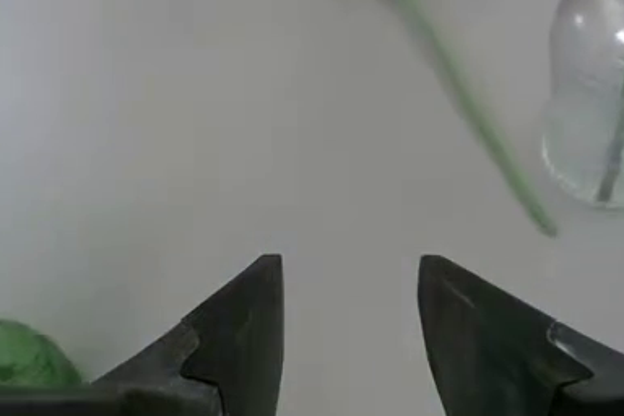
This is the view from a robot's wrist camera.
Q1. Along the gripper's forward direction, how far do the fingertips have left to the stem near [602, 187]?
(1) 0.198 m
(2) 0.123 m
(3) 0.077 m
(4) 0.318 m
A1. (2)

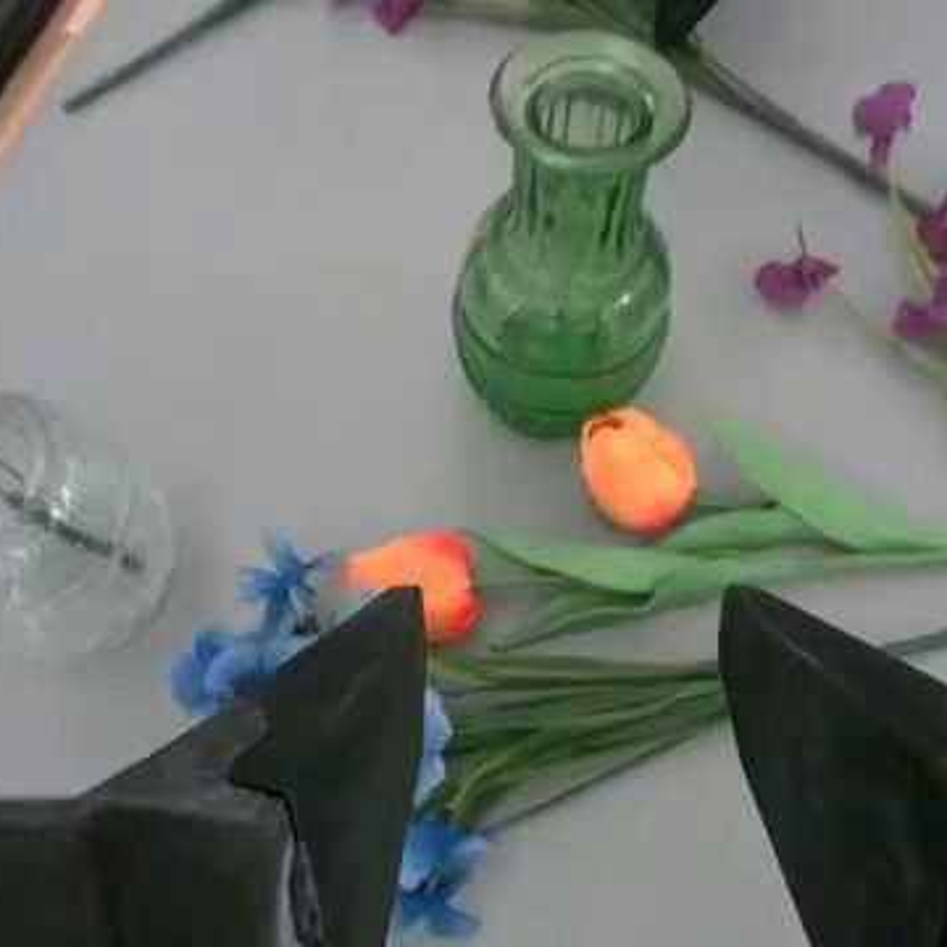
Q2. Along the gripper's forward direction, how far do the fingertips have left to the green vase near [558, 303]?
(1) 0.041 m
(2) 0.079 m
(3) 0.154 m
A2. (3)

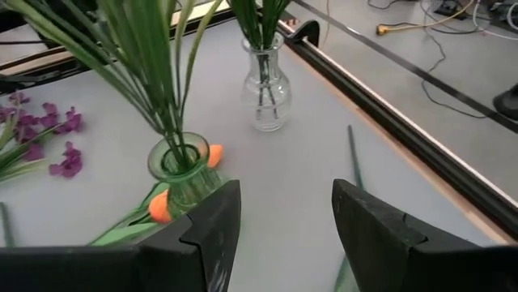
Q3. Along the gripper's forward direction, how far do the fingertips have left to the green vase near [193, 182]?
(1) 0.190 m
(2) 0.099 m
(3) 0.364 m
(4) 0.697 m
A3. (2)

